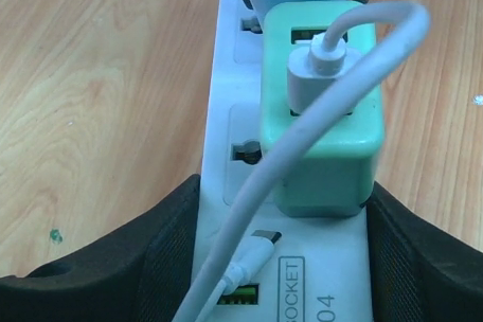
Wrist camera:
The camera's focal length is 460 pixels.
Sideways, where's the white power strip at pixel (x=309, y=320) compared to the fingertips? In mm, please. Digits only. Count right as positive.
7
Quick one: depth of the white power strip at pixel (x=309, y=320)? In mm, please. Digits only.
115
